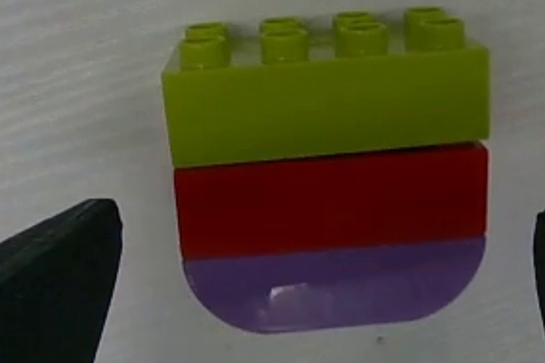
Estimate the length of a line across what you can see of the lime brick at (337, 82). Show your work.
Physical span ~ 6.3 cm
Edges: (165, 97), (487, 70)
Apparent span = sqrt((487 - 165)**2 + (97 - 70)**2) = 323 px
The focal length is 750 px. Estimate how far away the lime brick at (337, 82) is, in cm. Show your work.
Depth = focal length * physical span / apparent span = 750 * 6.3 / 323 = 14.6 cm
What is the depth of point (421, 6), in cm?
17.3
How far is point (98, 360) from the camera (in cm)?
18.9
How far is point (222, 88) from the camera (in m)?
0.14
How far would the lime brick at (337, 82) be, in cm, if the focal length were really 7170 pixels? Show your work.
Depth = focal length * physical span / apparent span = 7170 * 6.3 / 323 = 139.8 cm
